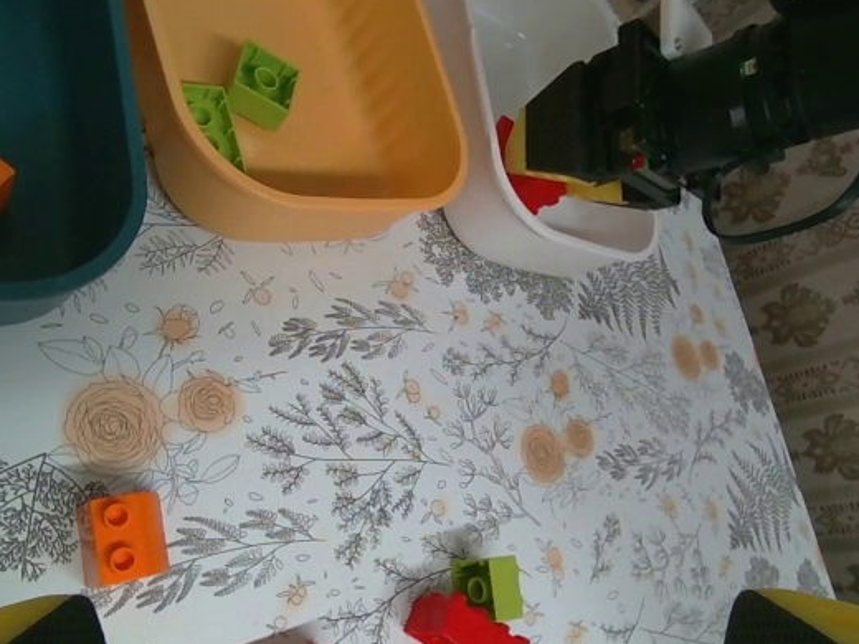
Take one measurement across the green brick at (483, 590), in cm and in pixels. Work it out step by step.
Physical span ≈ 3.2 cm
Edges: (459, 592), (518, 588)
Apparent span = √((518 - 459)² + (592 - 588)²) = 59 px
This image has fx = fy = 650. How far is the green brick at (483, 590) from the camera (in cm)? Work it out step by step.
Distance from the camera = focal length × physical span / apparent span = 650 × 3.2 / 59 = 35.3 cm
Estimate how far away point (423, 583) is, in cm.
34.0
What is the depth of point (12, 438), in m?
0.248
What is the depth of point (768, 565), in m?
0.544
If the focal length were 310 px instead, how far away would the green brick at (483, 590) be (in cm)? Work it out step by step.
Distance from the camera = focal length × physical span / apparent span = 310 × 3.2 / 59 = 16.8 cm
